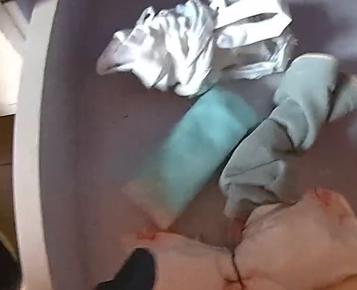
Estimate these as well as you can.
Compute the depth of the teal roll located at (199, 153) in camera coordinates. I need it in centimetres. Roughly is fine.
The teal roll located at (199, 153) sits about 23 centimetres away.

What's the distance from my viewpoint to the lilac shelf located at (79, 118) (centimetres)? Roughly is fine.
The camera is 25 centimetres from the lilac shelf located at (79, 118).

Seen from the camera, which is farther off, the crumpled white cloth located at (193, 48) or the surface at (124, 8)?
The farther one is the surface at (124, 8).

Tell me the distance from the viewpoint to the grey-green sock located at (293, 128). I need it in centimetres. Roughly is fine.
21 centimetres from the camera.

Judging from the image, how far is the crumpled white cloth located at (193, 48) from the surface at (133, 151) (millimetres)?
Looks like 90 millimetres.

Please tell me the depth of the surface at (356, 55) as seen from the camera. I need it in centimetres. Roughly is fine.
Looks like 28 centimetres.

